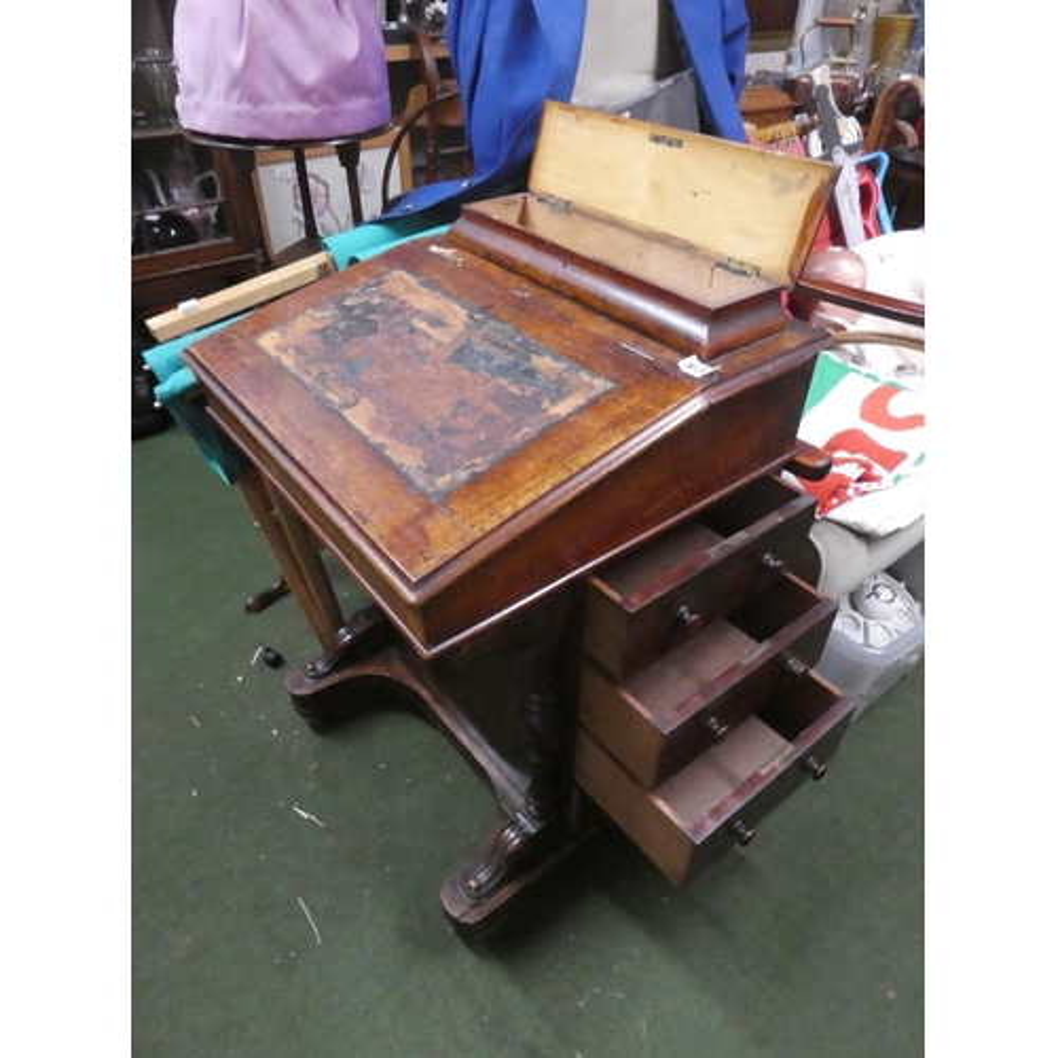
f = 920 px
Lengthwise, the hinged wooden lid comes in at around 0.4 m.
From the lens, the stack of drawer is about 1.3 m away.
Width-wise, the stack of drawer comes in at 0.4 m.
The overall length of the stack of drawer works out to 0.5 m.
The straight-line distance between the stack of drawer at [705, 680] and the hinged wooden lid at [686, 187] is 0.7 m.
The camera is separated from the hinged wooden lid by 1.3 m.
